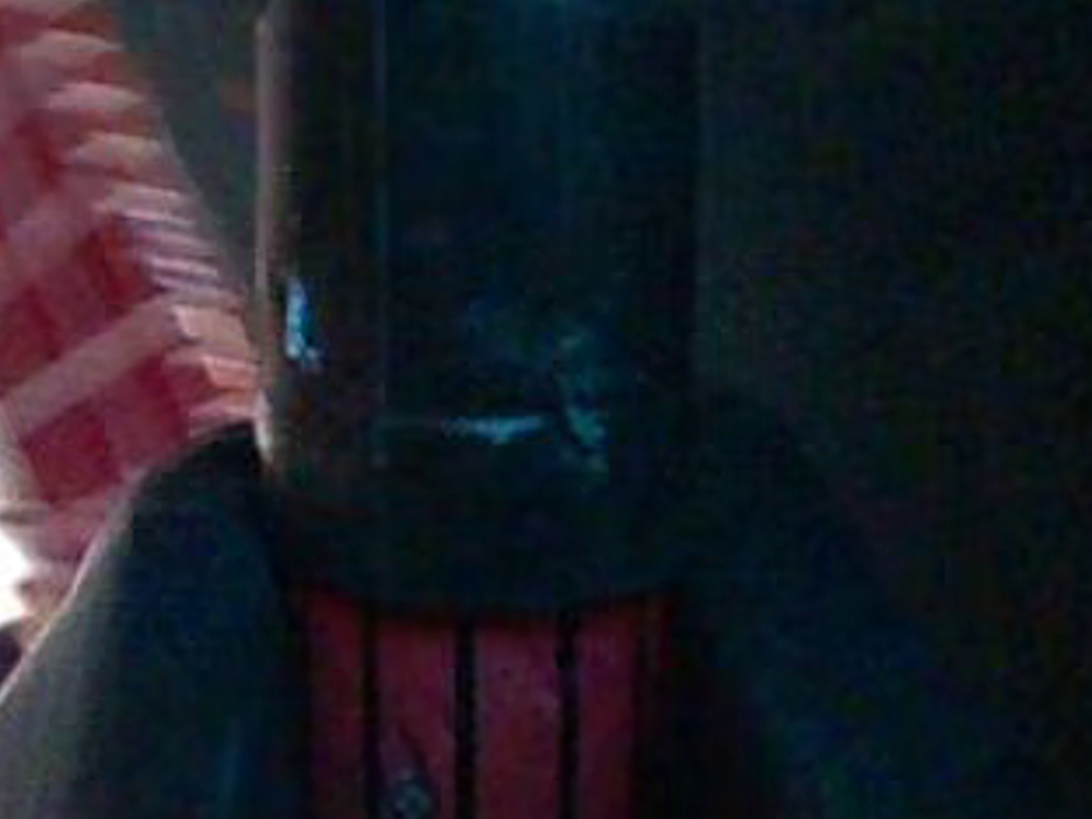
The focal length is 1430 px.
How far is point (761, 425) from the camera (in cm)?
7.6
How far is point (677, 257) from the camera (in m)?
0.067
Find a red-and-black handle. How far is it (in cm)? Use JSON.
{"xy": [481, 106], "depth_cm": 6.2}
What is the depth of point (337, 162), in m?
0.065
